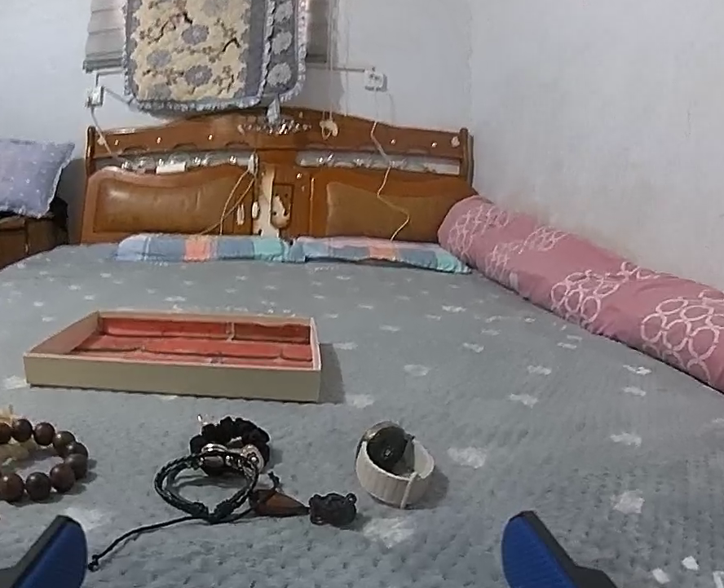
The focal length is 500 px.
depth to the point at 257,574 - 23.4cm
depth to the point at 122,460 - 34.2cm
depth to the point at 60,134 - 206.5cm
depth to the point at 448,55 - 230.6cm
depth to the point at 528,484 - 36.0cm
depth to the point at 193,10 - 201.4cm
